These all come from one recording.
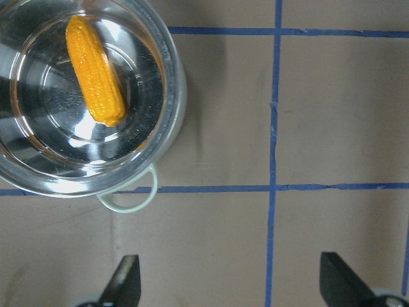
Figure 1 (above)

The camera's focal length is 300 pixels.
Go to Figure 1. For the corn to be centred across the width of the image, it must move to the right.
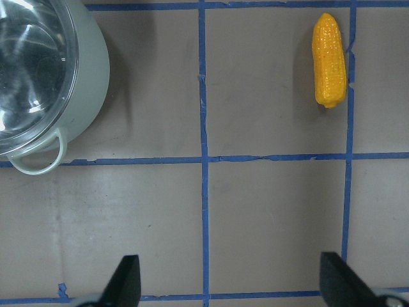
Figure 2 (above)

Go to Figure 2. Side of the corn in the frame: right.
